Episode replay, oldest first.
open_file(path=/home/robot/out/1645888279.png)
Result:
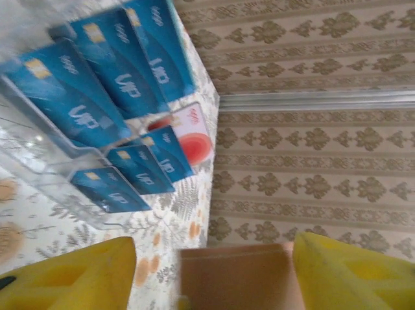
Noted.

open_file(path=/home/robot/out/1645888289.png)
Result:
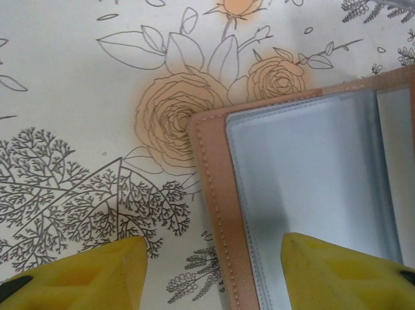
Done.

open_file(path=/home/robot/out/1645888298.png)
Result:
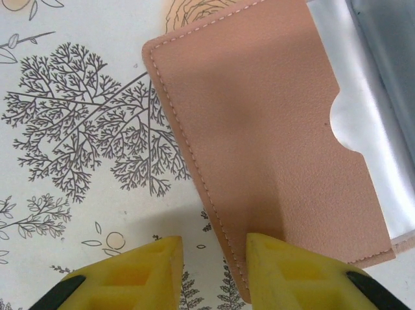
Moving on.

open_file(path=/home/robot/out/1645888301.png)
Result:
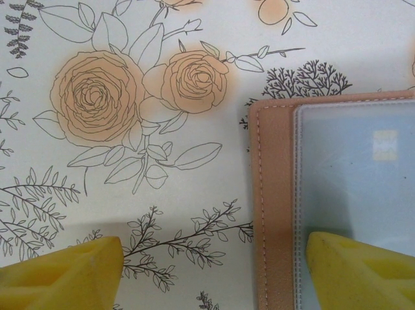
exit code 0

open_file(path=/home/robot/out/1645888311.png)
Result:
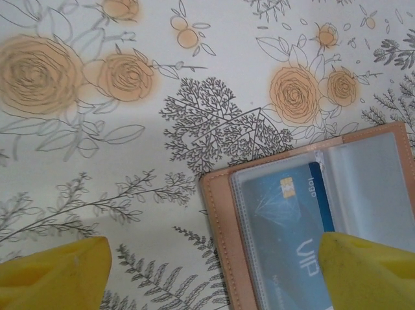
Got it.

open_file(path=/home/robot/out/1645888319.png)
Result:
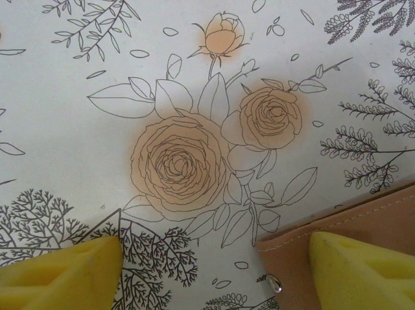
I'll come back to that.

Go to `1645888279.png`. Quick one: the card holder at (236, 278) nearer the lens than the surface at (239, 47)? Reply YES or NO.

YES

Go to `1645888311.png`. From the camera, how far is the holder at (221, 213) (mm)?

137 millimetres

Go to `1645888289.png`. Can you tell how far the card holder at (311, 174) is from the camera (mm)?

104 millimetres

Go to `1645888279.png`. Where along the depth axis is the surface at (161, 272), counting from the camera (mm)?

428 millimetres

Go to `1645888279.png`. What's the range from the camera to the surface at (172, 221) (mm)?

468 millimetres

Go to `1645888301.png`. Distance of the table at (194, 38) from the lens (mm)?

103 millimetres

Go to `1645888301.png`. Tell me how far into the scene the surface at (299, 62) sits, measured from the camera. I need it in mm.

101 millimetres

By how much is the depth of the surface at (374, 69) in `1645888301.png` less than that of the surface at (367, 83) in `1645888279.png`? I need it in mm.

568 millimetres

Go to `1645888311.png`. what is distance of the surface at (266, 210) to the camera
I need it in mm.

140 millimetres

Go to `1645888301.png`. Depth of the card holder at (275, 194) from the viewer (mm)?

94 millimetres

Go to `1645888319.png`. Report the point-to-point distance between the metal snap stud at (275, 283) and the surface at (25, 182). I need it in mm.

103 millimetres

